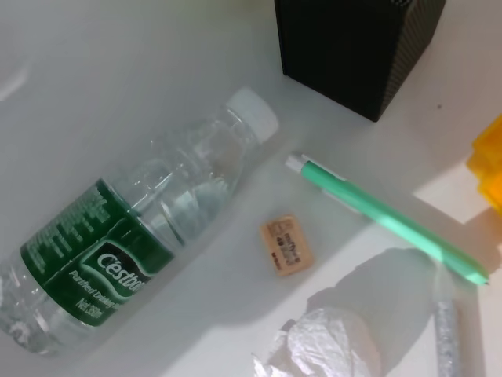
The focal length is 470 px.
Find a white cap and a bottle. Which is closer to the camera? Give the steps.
White cap: at (248, 106), depth ≈ 27.7 cm
Bottle: at (102, 249), depth ≈ 24.3 cm
Depths: 24.3 < 27.7
Closer: bottle
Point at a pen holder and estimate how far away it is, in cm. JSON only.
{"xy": [353, 50], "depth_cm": 25.7}
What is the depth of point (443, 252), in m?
0.266
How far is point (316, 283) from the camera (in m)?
0.279
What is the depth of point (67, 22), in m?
0.363
